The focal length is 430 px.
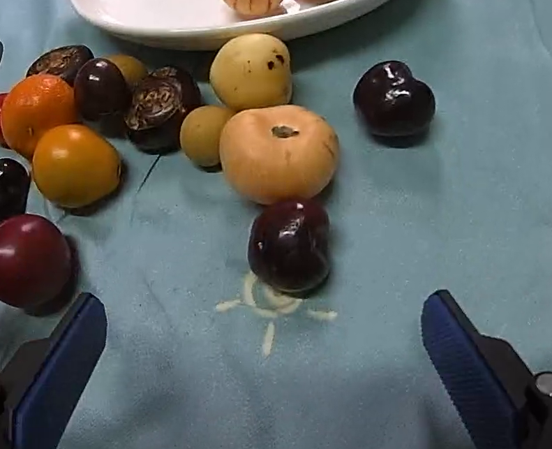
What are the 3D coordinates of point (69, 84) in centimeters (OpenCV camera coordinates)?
(-11.3, -7.5, 20.6)

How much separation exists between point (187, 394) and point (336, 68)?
0.544 feet

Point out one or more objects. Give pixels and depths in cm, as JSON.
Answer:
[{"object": "dark plum", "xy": [290, 245], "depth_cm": 14.2}, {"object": "red plum", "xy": [26, 259], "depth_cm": 14.3}]

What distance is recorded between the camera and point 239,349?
147 mm

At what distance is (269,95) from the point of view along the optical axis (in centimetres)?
17.9

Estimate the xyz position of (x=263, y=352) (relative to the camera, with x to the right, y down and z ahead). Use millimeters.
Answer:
(-4, 45, 145)

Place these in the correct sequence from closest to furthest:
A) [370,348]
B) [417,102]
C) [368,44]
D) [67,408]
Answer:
1. [67,408]
2. [370,348]
3. [417,102]
4. [368,44]

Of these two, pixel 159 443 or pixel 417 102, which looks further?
pixel 417 102

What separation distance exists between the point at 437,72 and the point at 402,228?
9.2 cm

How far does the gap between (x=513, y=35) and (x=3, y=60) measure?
354mm

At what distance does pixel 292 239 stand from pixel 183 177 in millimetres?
70

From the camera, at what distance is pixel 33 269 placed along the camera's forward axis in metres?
0.145

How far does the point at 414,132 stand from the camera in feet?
0.567

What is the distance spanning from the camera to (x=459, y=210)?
0.527 feet

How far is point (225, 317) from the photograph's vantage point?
0.154m

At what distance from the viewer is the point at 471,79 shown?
0.191 meters

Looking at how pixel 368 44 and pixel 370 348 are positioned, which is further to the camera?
pixel 368 44

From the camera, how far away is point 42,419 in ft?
0.235
